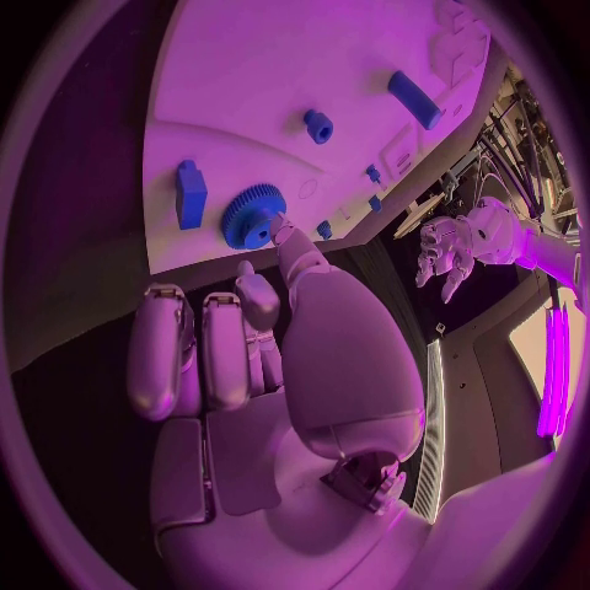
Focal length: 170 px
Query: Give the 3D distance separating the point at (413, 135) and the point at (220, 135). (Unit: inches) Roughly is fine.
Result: 9 in
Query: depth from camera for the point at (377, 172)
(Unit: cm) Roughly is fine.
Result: 17 cm
